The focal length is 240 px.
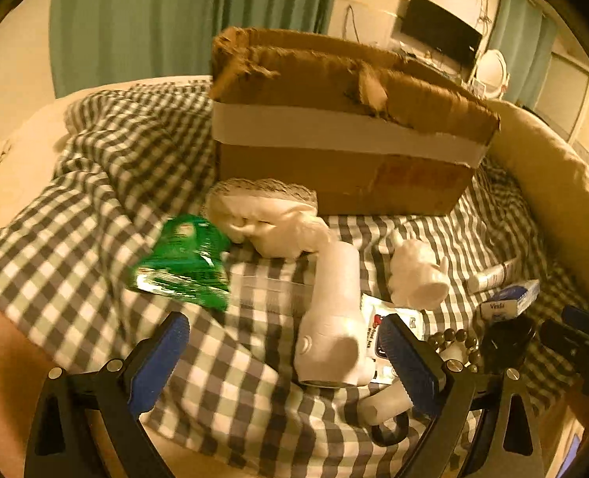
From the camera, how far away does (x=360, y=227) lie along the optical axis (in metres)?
0.223

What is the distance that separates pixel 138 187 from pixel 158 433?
0.190 metres

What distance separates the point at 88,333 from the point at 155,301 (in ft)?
0.162

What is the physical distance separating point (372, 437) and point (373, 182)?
0.194m

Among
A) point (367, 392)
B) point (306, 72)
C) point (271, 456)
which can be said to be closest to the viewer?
point (271, 456)

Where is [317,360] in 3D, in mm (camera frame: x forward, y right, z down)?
(117, 13, 64)

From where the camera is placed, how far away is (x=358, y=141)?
155 millimetres

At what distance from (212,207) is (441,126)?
0.187 meters

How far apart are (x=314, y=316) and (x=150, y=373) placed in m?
0.094

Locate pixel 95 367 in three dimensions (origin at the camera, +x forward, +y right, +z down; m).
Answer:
(0.086, -0.110, 0.071)

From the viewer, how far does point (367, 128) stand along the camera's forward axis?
0.146 meters

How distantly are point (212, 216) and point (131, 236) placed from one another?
0.063 meters

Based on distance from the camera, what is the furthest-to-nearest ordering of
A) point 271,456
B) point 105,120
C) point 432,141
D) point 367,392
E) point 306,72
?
point 105,120 > point 432,141 > point 367,392 > point 306,72 > point 271,456

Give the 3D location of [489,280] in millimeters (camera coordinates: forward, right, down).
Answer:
(202, 218, 43)

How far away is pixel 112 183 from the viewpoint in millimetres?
164

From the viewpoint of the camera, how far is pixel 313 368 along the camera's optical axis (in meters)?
0.115

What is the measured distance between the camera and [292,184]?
0.178 metres

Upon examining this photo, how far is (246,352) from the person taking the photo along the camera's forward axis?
0.127m

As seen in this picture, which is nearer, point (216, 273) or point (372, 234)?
point (216, 273)

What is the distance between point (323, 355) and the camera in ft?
0.387

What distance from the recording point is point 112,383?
1.91 inches

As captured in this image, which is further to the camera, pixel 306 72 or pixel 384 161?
pixel 384 161

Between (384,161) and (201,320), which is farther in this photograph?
(384,161)
